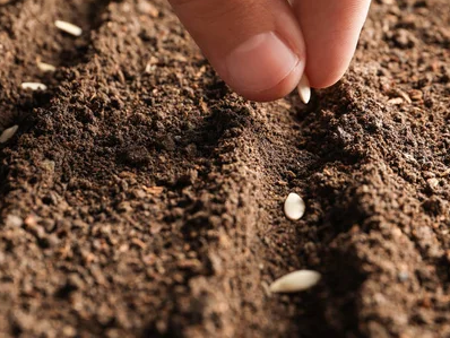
The real-world length of the white seed located at (295, 282) comes to approximately 1 centimeter.
The camera sees the white seed located at (295, 282) at a depth of 19 centimeters.
